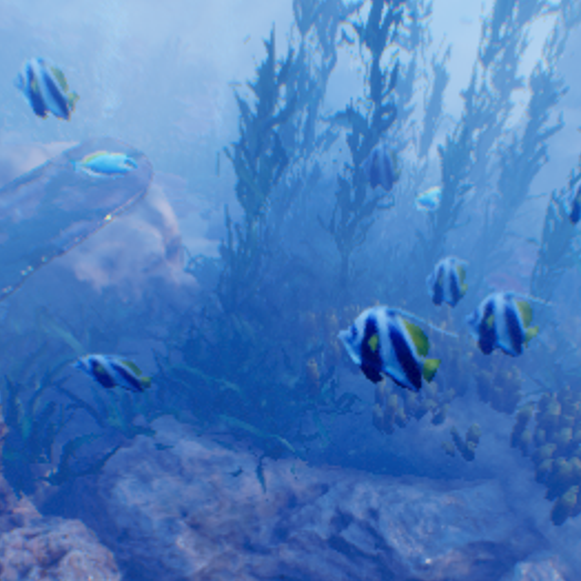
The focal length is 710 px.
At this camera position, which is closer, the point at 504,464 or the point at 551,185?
the point at 504,464

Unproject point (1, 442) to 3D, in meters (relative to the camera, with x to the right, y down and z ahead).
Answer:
(-2.84, 1.55, 7.11)

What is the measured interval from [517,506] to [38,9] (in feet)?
96.4

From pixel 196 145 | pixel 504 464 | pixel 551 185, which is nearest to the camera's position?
pixel 504 464

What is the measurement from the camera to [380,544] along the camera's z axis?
7.59 meters

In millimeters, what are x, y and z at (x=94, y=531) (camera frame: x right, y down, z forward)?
(-2059, 2554, 7283)

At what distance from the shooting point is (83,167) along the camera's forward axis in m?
8.23

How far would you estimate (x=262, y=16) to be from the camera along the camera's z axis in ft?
100

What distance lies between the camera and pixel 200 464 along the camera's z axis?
8359mm

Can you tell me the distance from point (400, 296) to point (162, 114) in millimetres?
11714

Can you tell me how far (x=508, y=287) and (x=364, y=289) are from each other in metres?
2.77

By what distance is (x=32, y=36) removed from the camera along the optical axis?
2356cm

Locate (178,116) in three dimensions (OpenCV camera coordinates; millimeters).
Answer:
(-2904, -4377, 21088)

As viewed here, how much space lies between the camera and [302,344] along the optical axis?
1052 cm

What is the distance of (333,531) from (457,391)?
298 centimetres

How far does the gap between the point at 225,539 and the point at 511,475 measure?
3726mm

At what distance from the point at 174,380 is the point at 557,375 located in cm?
555

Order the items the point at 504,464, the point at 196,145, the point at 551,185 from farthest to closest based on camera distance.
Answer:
the point at 196,145 → the point at 551,185 → the point at 504,464

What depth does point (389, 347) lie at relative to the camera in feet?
14.1

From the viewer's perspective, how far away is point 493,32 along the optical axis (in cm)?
1305

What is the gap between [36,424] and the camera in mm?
7922
